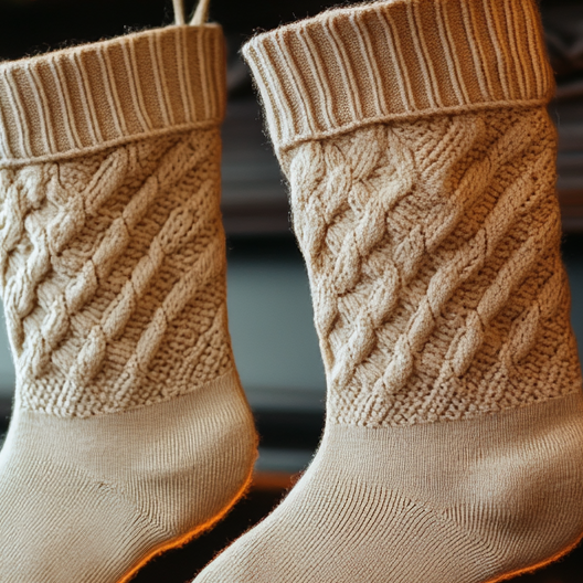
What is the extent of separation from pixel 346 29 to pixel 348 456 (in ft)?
0.95

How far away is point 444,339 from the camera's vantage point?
74 cm

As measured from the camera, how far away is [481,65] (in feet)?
2.33

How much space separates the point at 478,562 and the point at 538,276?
210 mm

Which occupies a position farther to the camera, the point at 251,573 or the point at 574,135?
the point at 574,135

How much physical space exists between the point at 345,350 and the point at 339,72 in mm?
186

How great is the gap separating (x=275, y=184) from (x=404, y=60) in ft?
1.56

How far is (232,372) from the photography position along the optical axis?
0.83 metres

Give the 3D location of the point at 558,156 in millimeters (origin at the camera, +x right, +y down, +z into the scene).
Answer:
(249, -127, 1051)

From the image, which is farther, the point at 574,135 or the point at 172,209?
the point at 574,135

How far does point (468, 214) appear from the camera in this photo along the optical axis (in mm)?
719

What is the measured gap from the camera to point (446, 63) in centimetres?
71

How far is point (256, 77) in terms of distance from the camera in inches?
30.1

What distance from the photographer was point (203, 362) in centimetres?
81

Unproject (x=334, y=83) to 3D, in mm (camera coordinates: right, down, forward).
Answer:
(28, -136, 726)

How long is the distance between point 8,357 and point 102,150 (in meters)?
0.69

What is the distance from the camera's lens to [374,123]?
722 millimetres

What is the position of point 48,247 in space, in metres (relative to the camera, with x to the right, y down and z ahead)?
(-0.17, -0.03, 0.79)

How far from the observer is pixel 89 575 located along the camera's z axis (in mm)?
812

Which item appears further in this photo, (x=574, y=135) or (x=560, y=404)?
(x=574, y=135)

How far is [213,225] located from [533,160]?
232 millimetres
